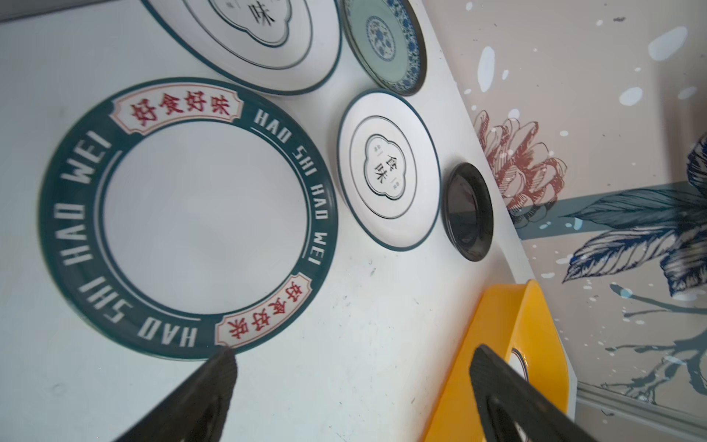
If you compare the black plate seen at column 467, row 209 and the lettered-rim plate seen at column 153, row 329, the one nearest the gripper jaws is the lettered-rim plate.
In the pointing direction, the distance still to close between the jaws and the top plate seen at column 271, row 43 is 20.4 cm.
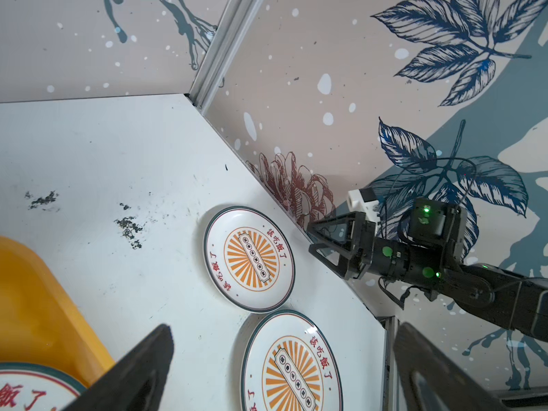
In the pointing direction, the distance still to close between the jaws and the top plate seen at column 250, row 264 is 25.1 cm.
